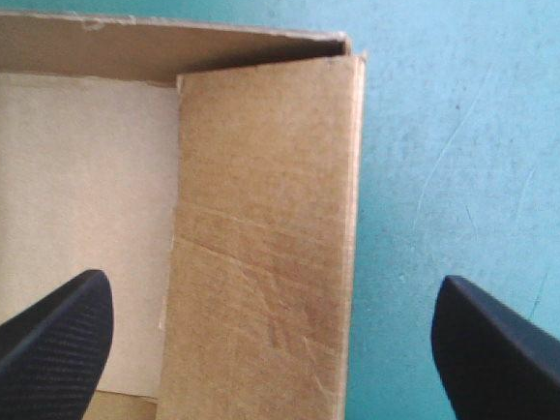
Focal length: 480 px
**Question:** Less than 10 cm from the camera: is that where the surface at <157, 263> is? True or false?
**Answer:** false

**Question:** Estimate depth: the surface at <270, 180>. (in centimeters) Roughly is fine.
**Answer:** The surface at <270, 180> sits about 17 cm away.

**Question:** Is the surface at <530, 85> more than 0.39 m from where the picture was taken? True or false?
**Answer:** false

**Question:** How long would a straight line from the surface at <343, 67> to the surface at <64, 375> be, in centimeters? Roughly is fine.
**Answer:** 11 cm or so.

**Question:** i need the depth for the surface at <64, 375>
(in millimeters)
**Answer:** Maybe 98 mm.

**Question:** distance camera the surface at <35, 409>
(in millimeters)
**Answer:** 87 mm or so.

